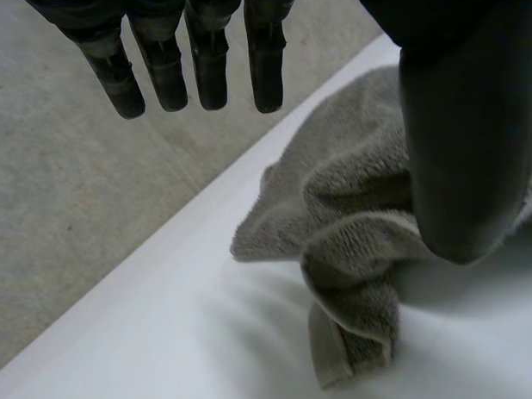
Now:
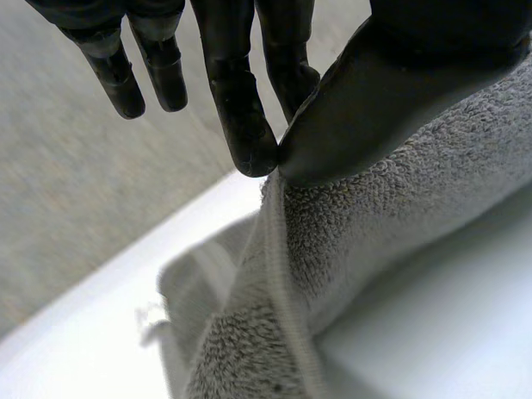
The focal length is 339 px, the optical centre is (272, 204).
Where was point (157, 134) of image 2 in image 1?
[109, 154]
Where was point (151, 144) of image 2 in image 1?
[102, 167]
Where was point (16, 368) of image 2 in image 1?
out of view
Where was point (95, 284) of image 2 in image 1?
[42, 348]
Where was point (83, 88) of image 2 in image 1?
[7, 107]
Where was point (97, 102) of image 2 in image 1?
[28, 123]
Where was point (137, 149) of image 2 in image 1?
[85, 175]
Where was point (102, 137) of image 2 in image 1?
[38, 165]
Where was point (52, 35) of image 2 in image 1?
out of view
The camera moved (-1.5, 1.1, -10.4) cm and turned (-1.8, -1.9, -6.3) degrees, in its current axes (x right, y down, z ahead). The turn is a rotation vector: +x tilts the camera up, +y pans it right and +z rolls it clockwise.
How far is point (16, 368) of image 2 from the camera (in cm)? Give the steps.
In image 1: out of view, so can't triangulate
Depth: about 46.0 cm
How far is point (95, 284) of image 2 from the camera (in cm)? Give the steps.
In image 1: (42, 348)
Lens distortion: small
Without the rotation = (42, 348) rotated by (1.8, 1.9, 6.3) degrees = (47, 308)
Parallax in x = 47 - 95 = -48 px
Pixels from centre = 47 - 272 = -225 px
Depth = (focal length * move right - pixels from centre * move ahead) / parallax = (339 * (-1.5) - (-225) * (-10.4)) / (-48) = (-508.5 - 2340) / (-48) = -2848.5 / (-48) = 59.3 cm
